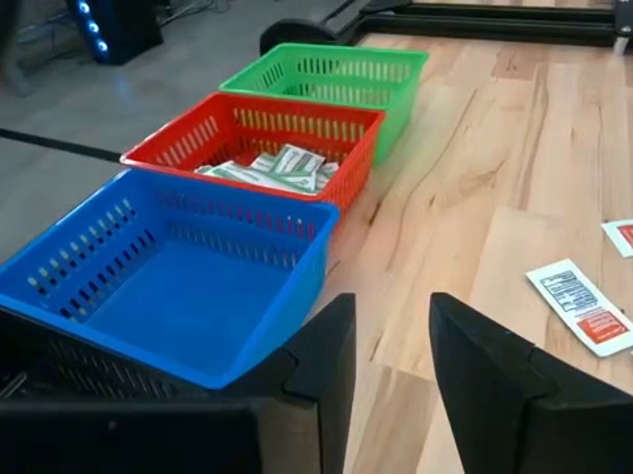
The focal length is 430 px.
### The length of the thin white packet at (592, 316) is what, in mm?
61 millimetres

